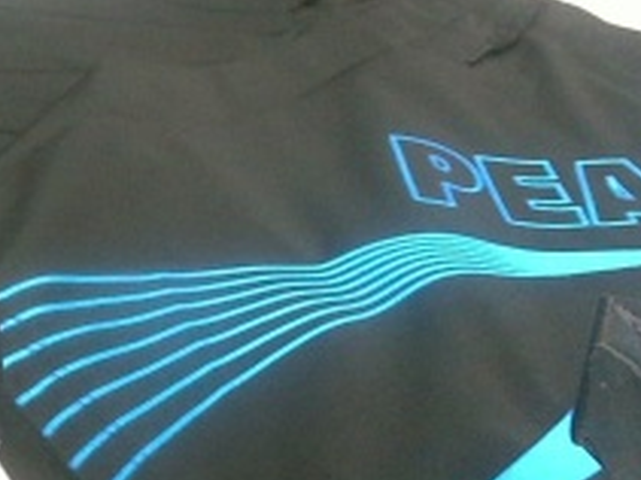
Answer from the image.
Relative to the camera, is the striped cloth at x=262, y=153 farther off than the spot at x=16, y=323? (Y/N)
Y
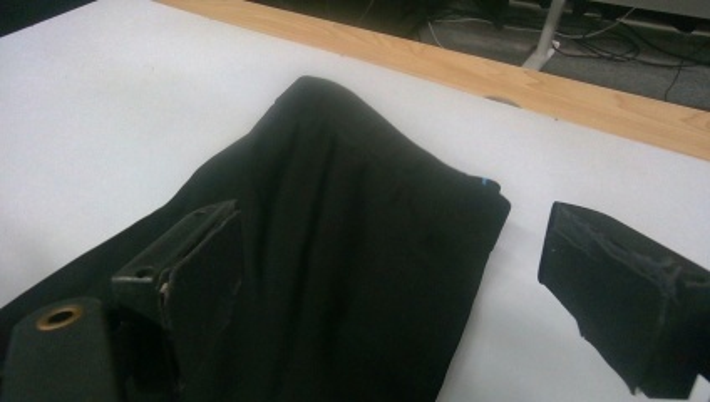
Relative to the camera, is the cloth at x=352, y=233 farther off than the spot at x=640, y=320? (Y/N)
Y
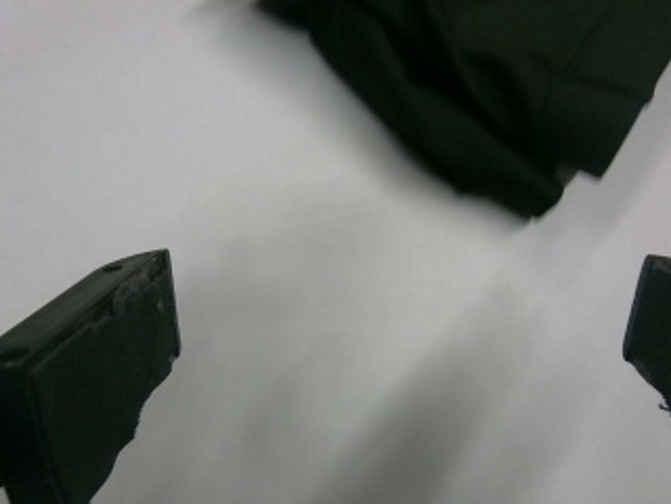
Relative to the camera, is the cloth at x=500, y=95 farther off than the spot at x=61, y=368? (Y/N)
Y
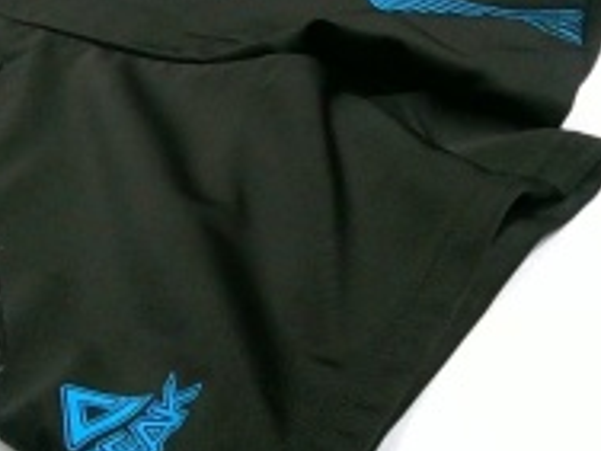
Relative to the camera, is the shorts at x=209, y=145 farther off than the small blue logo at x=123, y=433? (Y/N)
Y
